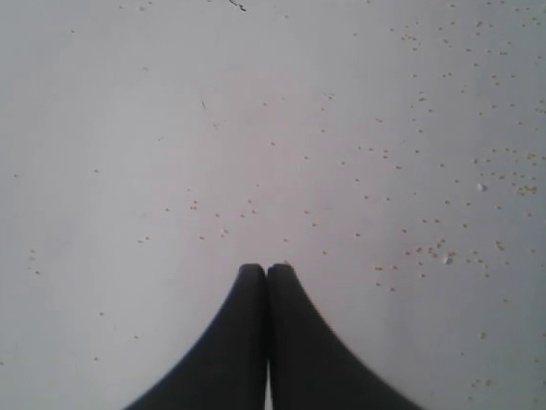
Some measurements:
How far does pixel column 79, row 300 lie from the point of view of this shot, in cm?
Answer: 30.0
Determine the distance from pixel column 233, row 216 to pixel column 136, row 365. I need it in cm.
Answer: 10.9
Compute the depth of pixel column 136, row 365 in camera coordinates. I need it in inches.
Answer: 11.7
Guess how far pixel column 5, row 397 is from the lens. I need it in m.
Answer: 0.301
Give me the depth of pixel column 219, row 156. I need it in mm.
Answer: 300
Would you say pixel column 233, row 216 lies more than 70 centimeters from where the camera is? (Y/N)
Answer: N
